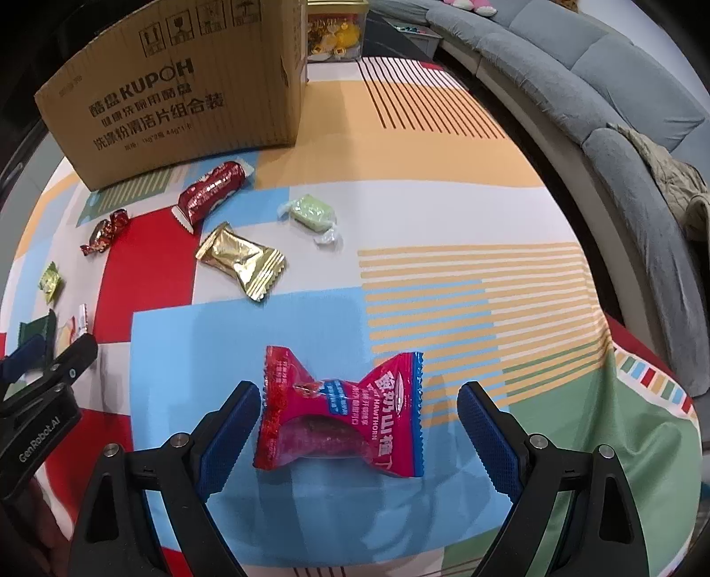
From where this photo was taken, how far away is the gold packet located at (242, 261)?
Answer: In camera coordinates, the gold packet located at (242, 261) has a depth of 0.140 m.
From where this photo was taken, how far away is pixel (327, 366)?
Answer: In camera coordinates, pixel (327, 366) has a depth of 0.134 m.
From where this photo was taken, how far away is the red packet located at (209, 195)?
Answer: In camera coordinates, the red packet located at (209, 195) has a depth of 0.150 m.
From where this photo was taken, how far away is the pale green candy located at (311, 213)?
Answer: In camera coordinates, the pale green candy located at (311, 213) has a depth of 0.154 m.
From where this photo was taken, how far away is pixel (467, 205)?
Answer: In camera coordinates, pixel (467, 205) has a depth of 0.178 m.
